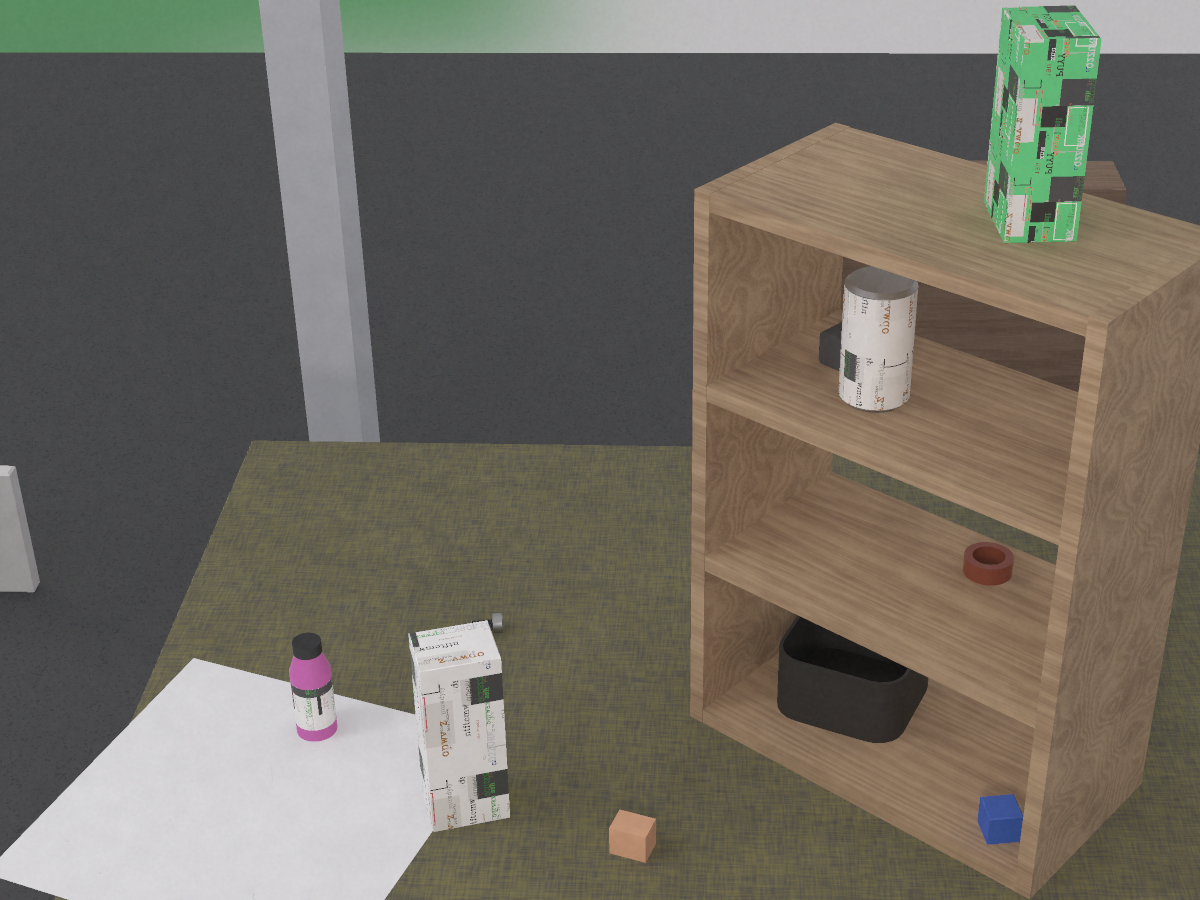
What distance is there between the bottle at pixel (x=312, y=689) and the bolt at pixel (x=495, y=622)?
around 26 centimeters
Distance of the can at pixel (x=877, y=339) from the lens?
around 166 centimeters
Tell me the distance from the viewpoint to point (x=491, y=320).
around 442 centimeters
